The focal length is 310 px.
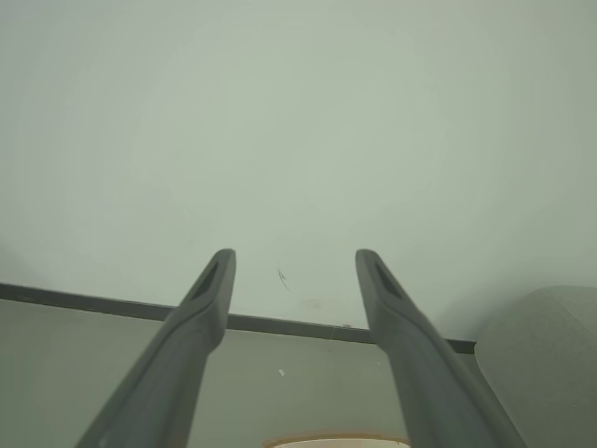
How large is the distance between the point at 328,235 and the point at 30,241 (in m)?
0.619

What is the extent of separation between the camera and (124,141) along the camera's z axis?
0.512 meters

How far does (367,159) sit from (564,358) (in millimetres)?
469

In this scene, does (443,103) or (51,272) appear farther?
(51,272)

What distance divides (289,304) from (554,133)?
2.078 ft

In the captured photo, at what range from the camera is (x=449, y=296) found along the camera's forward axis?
72.1 centimetres

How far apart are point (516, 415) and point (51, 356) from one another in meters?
0.862

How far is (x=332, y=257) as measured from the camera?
653 mm

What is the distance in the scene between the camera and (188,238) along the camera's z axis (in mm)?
619

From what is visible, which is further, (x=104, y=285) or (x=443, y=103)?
(x=104, y=285)

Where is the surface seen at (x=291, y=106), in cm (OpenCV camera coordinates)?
(-1.1, -19.3, 49.1)

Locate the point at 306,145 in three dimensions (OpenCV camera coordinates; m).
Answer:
(0.015, -0.137, 0.526)

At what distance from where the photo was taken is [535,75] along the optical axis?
46.7 cm

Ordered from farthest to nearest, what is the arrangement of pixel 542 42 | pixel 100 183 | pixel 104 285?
pixel 104 285 > pixel 100 183 > pixel 542 42

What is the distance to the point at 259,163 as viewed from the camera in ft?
1.774

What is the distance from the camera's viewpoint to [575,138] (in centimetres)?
51.9

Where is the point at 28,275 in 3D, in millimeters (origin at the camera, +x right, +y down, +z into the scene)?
(-598, 116, 652)

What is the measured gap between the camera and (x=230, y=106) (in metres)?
0.487

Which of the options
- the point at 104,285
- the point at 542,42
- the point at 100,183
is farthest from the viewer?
the point at 104,285

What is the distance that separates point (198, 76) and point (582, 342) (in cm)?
75.0

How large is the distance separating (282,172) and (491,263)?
1.685 ft

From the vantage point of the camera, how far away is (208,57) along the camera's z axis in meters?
0.448

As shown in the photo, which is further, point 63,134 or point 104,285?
point 104,285
